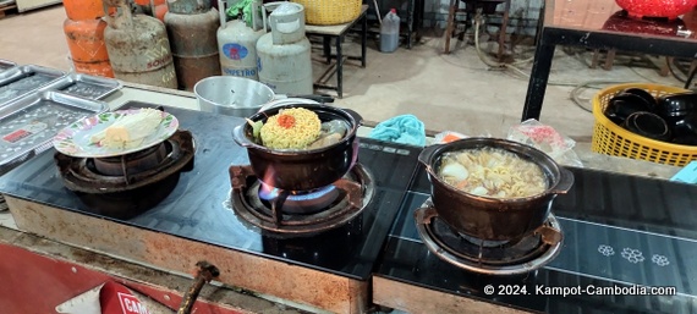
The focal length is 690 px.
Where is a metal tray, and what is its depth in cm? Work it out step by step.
Pixel: (84, 86)
Endpoints: (42, 87), (122, 86)
Size in pixels = √((122 − 42)² + (87 − 86)²) = 80 px
Actual size ≈ 21.4 cm
Distance from the camera = focal length × actual size ÷ size in pixels = 690 × 21.4 ÷ 80 = 184.6 cm
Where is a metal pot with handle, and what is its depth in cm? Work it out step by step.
Pixel: (240, 95)
Endpoints: (193, 92), (333, 99)
Size in pixels = √((333 − 193)² + (99 − 92)²) = 140 px
Actual size ≈ 36.8 cm
Distance from the camera = focal length × actual size ÷ size in pixels = 690 × 36.8 ÷ 140 = 181.4 cm
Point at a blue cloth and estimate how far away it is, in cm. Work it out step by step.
Pixel: (401, 131)
Endpoints: (373, 130), (424, 132)
Size in pixels = √((424 − 373)² + (132 − 130)²) = 51 px
Actual size ≈ 11.6 cm
Distance from the camera = focal length × actual size ÷ size in pixels = 690 × 11.6 ÷ 51 = 156.9 cm
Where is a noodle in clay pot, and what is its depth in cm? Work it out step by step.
Pixel: (492, 174)
Endpoints: (440, 166), (545, 181)
Size in pixels = √((545 − 440)² + (181 − 166)²) = 106 px
Actual size ≈ 17.3 cm
Distance from the camera = focal length × actual size ÷ size in pixels = 690 × 17.3 ÷ 106 = 112.6 cm
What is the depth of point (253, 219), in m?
1.188
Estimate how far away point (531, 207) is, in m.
1.042
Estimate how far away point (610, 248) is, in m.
1.143
